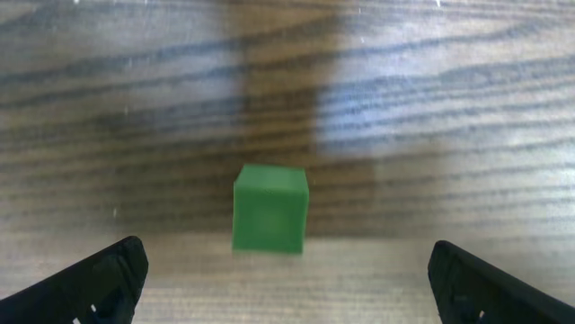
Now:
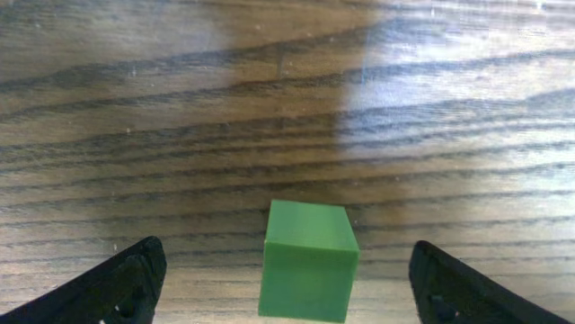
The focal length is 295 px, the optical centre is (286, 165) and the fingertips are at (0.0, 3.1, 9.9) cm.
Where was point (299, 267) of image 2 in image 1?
[262, 206]
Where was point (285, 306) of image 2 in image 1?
[253, 240]
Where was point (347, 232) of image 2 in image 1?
[302, 183]
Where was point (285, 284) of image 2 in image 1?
[252, 221]
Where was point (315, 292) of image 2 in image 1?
[276, 227]
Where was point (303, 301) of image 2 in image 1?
[267, 236]
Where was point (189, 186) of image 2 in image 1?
[175, 156]
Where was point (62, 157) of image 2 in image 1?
[71, 136]
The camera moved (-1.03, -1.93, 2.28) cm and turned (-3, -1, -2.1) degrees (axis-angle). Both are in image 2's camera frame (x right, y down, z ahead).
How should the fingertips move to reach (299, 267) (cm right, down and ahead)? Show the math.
Match in image 1: (262, 206)
Lens distortion: small
Without the rotation = (262, 206) rotated by (3, 1, 2.1) degrees = (266, 190)
Parallax in y = 190 − 267 = -77 px
Pixels from centre = 190 − 165 = 25 px
Depth = (focal length × move down − pixels from centre × move ahead) / parallax = (295 × (-1.93) − 25 × 2.28) / (-77) = (-569.35 − 57) / (-77) = -626.35 / (-77) = 8.1 cm
Right of the camera = (x − centre x) × depth / focal length = (299 − 286) × 8.1 / 295 = 0.4 cm
Down from the camera = (y − centre y) × depth / focal length = (267 − 165) × 8.1 / 295 = 2.8 cm
Offset = (right, down, depth) − fingertips = (0.4, 2.8, 8.1) − (0.0, 3.1, 9.9) = (0.4, -0.3, -1.8) cm
Would closing now pinch that exact spot? maybe
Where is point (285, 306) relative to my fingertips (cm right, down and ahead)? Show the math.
Match in image 1: (253, 240)
Lens distortion: small
Without the rotation = (253, 240) rotated by (3, 1, 2.1) degrees = (256, 222)
Parallax in y = 222 − 306 = -84 px
Pixels from centre = 222 − 165 = 57 px
Depth = (focal length × move down − pixels from centre × move ahead) / parallax = (295 × (-1.93) − 57 × 2.28) / (-84) = (-569.35 − 129.96) / (-84) = -699.31 / (-84) = 8.3 cm
Right of the camera = (x − centre x) × depth / focal length = (285 − 286) × 8.3 / 295 = 0.0 cm
Down from the camera = (y − centre y) × depth / focal length = (306 − 165) × 8.3 / 295 = 4.0 cm
Offset = (right, down, depth) − fingertips = (0.0, 4.0, 8.3) − (0.0, 3.1, 9.9) = (0.0, 0.9, -1.6) cm
Would closing now pinch that exact spot? yes
